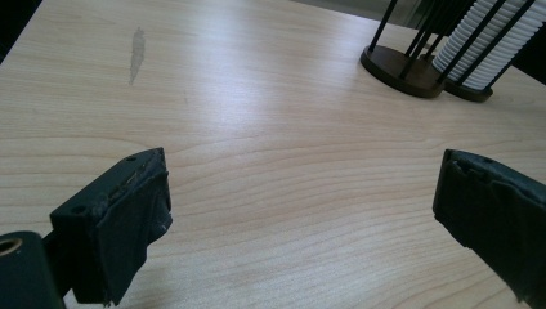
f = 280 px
**Question:** What is the direct line distance between pixel [250, 269] and pixel [358, 254] (cm)?
**Answer:** 5.8 centimeters

**Question:** Tell me how far into the scene pixel [272, 80] sits, measured from the camera. Use cm.
**Answer:** 24.9 centimeters

**Question:** Identify whichever of pixel [338, 246] and pixel [528, 292] lies farther from the camera.
**Answer:** pixel [338, 246]

**Question:** Could you estimate how far pixel [209, 287] is from the camera (cm)?
**Answer:** 11.2 centimeters

